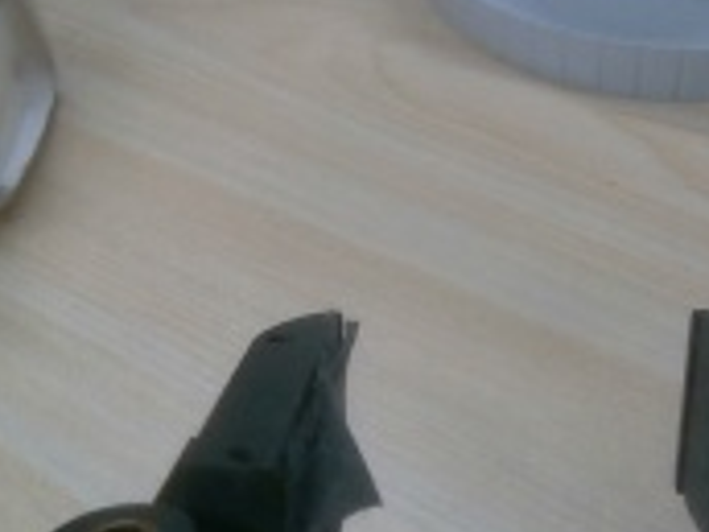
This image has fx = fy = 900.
Prompt: Which is closer to the camera if you compare point [80, 274] and point [245, 513]?
Response: point [245, 513]

Prompt: Which is closer to the camera if you compare point [187, 76] and point [6, 319]?
Response: point [6, 319]

Prompt: Which is closer to the camera if you compare point [546, 455] and point [88, 200]?
Response: point [546, 455]

